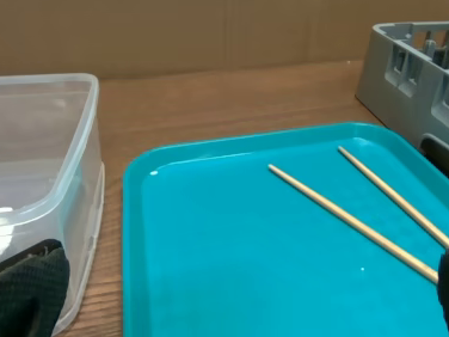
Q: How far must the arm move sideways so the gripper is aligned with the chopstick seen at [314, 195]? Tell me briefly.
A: 0.056 meters right.
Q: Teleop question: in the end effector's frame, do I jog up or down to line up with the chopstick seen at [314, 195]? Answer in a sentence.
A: Go down.
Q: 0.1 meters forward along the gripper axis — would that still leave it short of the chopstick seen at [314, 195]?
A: yep
